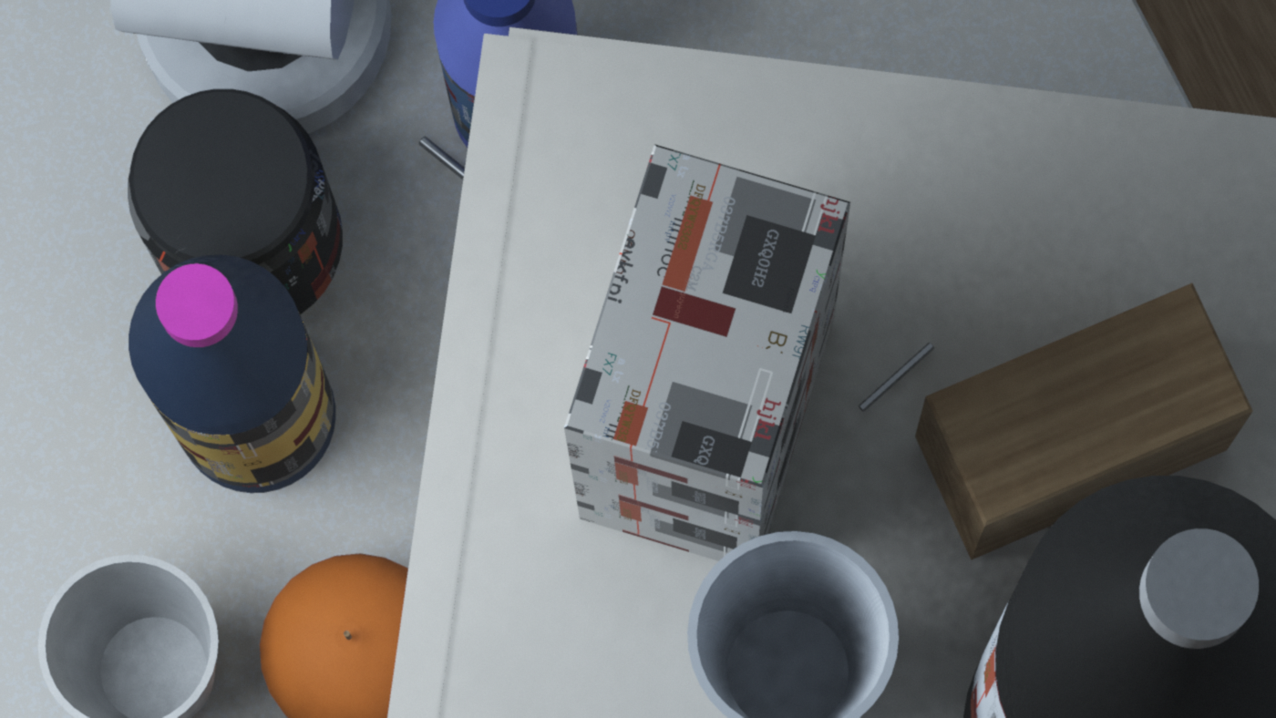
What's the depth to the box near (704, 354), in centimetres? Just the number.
125
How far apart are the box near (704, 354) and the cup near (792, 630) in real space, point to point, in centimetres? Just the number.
17
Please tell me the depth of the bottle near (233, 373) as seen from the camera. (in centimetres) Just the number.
160
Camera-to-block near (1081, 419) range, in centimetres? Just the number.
134
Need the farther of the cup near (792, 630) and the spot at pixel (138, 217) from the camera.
spot at pixel (138, 217)
